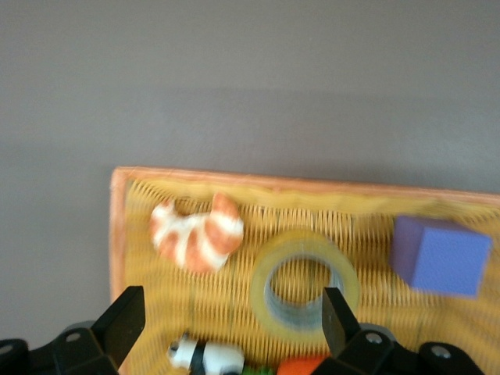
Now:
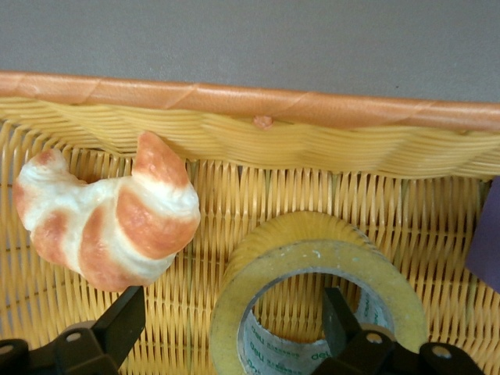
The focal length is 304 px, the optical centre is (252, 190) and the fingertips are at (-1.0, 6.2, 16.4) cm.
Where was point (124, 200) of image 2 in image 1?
[208, 226]
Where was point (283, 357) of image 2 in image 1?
[288, 308]
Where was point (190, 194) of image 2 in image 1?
[239, 223]
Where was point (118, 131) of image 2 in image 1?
[203, 190]
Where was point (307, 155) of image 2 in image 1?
[298, 202]
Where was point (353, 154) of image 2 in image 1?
[321, 202]
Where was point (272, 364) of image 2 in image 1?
[282, 310]
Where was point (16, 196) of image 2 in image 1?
[151, 224]
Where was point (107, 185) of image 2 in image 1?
[196, 217]
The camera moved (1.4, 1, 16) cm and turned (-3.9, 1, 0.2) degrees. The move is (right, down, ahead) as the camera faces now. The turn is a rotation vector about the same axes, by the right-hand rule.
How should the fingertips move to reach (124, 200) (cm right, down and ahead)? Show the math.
Same point in image 1: (208, 226)
Lens distortion: small
Without the rotation = (208, 226) rotated by (3.9, -1, -0.2) degrees = (203, 205)
Shift in x = 203 - 124 = 79 px
Pixels from centre = 203 - 252 = -49 px
Depth = (focal length * move right - pixels from centre * move ahead) / shift = (304 * 1.4 - (-49) * 16) / 79 = (425.6 - (-784)) / 79 = 1209.6 / 79 = 15.3 cm
Right of the camera = (x - centre x) * depth / focal length = (124 - 252) * 15.3 / 304 = -6.4 cm
Down from the camera = (y - centre y) * depth / focal length = (200 - 190) * 15.3 / 304 = 0.5 cm
From the fingertips = (right, down, depth) - fingertips = (-6.4, 0.5, 15.3) - (-1.0, 6.2, 16.4) = (-5.4, -5.7, -1.1) cm
Is that point where the fingertips would close? no
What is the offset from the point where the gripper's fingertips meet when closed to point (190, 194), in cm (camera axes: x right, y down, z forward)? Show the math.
Same point in image 1: (239, 223)
Lens distortion: small
Without the rotation = (239, 223) rotated by (3.9, -1, -0.2) degrees = (234, 202)
Shift in x = 234 - 190 = 44 px
Pixels from centre = 234 - 252 = -18 px
Depth = (focal length * move right - pixels from centre * move ahead) / shift = (304 * 1.4 - (-18) * 16) / 44 = (425.6 - (-288)) / 44 = 713.6 / 44 = 16.2 cm
Right of the camera = (x - centre x) * depth / focal length = (190 - 252) * 16.2 / 304 = -3.3 cm
Down from the camera = (y - centre y) * depth / focal length = (194 - 190) * 16.2 / 304 = 0.2 cm
From the fingertips = (right, down, depth) - fingertips = (-3.3, 0.2, 16.2) - (-1.0, 6.2, 16.4) = (-2.3, -6.0, -0.2) cm
Is that point where the fingertips would close? no
